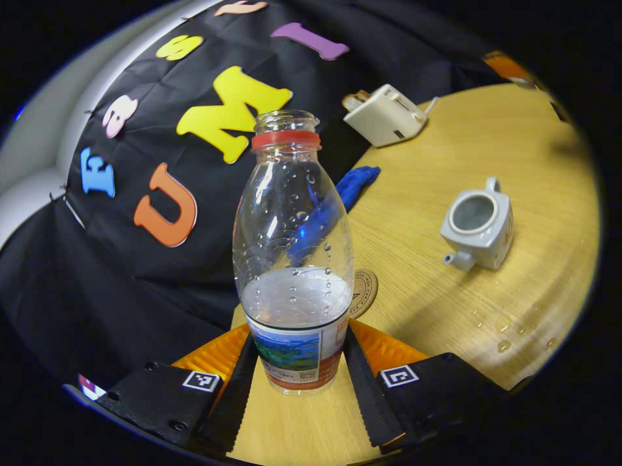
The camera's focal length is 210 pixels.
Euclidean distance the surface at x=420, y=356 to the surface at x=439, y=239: 17.0 centimetres
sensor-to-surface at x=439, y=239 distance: 20.7 centimetres
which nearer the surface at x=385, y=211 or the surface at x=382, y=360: the surface at x=382, y=360
